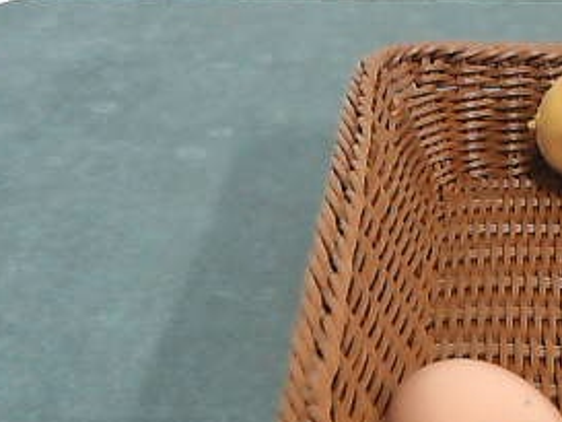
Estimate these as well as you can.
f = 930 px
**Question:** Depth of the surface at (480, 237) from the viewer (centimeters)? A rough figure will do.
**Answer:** I'd say 39 centimeters.

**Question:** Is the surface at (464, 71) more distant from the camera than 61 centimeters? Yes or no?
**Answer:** no

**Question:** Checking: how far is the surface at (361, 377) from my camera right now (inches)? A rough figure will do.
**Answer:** Somewhere near 10 inches.

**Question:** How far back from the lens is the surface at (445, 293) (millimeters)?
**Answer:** It's 354 millimeters away.

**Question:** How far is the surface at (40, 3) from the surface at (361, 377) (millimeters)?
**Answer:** Somewhere around 557 millimeters.

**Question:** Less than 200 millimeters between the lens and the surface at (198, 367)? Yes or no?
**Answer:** no

